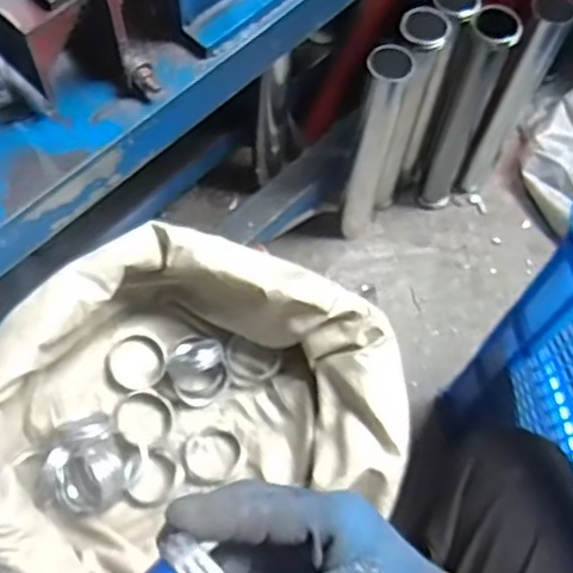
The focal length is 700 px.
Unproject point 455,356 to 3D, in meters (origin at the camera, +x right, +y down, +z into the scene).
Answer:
(0.244, 0.105, 1.031)

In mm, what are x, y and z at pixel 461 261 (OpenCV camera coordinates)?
(270, -36, 1113)

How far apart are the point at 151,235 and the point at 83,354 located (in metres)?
0.15

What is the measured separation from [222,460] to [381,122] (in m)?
0.49

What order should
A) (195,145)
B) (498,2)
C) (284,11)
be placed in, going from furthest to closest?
(195,145) → (498,2) → (284,11)

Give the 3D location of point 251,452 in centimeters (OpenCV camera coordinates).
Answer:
(-3.4, 16.1, 66.5)

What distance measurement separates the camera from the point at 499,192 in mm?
1147

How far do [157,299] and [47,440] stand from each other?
180 millimetres

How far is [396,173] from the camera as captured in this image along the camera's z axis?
109.0 cm

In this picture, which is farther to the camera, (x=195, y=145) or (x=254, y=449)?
(x=195, y=145)

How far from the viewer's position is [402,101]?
907 mm

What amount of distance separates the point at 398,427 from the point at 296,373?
0.12 m

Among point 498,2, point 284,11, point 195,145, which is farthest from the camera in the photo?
point 195,145

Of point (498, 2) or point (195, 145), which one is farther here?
point (195, 145)

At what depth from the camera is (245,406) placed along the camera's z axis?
2.296 ft

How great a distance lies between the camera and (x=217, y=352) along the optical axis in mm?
678

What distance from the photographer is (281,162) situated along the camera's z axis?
1.10 m

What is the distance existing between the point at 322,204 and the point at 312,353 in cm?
49.5

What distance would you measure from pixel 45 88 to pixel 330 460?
15.45 inches

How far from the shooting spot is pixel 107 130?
0.59 metres

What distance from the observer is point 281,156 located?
1.09 meters

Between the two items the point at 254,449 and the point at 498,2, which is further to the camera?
the point at 498,2

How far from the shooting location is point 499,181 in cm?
115.5
